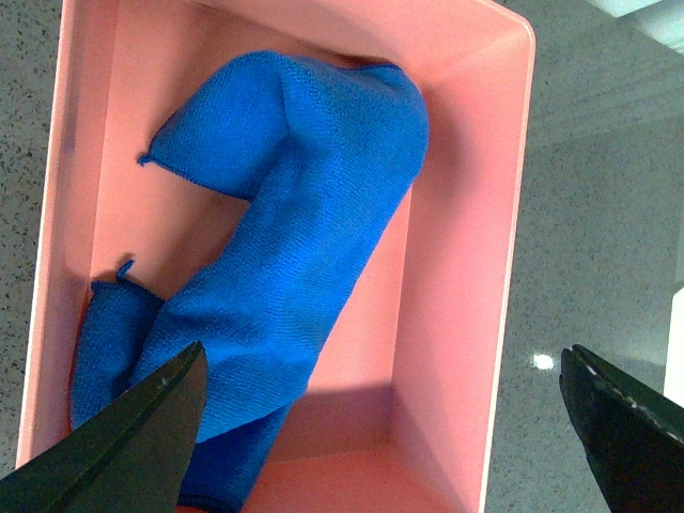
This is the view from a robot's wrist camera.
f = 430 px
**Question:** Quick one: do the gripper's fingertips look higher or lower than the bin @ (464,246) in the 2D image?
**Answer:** lower

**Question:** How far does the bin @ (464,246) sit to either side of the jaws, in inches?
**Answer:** 3.0 right

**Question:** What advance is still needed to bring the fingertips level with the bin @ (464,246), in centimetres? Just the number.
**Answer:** 18.9

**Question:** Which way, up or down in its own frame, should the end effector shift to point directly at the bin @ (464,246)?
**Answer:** down

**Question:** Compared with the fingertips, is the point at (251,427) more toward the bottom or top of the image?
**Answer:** bottom

